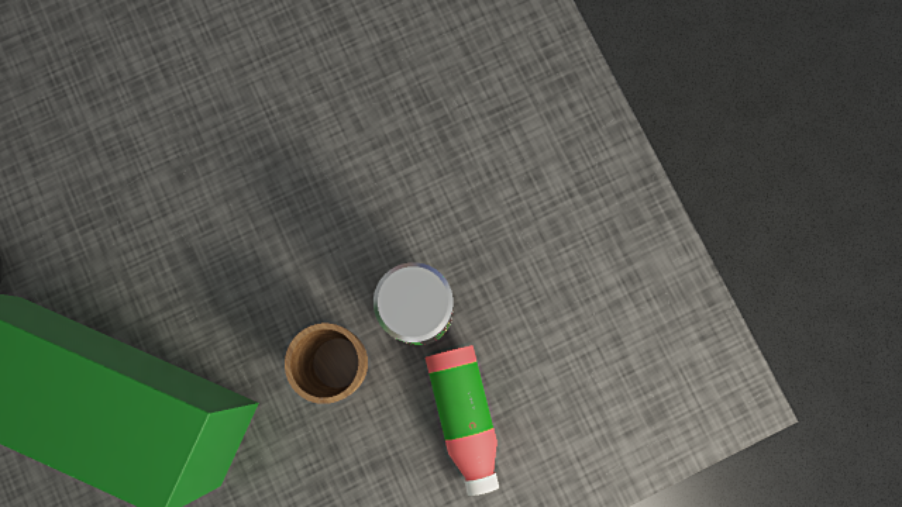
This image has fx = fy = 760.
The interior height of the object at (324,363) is 8 cm.
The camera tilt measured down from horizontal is 82°.
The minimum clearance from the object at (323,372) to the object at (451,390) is 5 cm.
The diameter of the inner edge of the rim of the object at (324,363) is 6 cm.
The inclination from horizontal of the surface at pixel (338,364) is 0°.
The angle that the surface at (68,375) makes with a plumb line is 90°.
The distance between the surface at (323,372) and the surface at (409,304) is 16 cm.
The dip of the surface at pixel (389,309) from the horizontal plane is 0°.
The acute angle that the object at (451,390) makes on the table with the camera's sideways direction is 76°.
